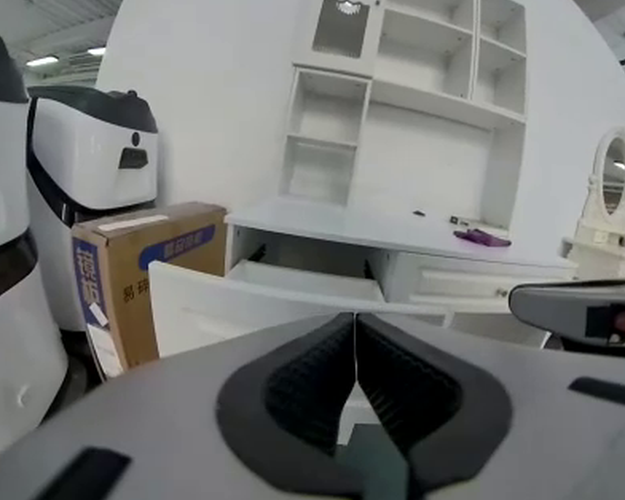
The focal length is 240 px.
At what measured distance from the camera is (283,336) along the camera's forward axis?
3.56 inches

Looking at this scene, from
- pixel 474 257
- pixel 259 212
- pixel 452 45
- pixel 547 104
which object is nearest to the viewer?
pixel 474 257

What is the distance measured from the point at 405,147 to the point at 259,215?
771 millimetres

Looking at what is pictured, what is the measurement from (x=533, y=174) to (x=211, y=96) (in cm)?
170.3

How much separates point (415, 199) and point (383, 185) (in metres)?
0.17

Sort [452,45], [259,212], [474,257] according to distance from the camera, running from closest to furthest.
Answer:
[474,257] → [259,212] → [452,45]

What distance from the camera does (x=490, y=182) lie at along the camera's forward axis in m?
0.92

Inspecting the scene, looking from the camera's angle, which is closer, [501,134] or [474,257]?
[474,257]

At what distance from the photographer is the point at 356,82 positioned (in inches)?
28.13

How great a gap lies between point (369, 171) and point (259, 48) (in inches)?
30.92

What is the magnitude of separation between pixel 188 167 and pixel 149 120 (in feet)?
0.98

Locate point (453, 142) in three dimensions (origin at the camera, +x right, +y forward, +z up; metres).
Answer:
(0.663, 0.931, 0.492)

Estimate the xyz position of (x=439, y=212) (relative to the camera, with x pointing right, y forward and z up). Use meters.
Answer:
(0.602, 1.038, 0.163)

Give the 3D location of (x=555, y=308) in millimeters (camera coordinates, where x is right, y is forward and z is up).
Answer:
(148, 108, -46)

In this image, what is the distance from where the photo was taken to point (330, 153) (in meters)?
1.01

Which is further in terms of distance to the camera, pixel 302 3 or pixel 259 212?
pixel 302 3

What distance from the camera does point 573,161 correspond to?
2.784 ft

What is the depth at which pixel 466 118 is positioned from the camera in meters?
0.83

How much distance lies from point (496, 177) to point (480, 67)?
22.30 inches

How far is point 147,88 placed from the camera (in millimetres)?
986

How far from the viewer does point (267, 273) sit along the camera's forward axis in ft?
1.84

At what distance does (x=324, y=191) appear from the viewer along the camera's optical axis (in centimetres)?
106.9

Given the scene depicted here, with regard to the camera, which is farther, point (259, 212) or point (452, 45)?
point (452, 45)
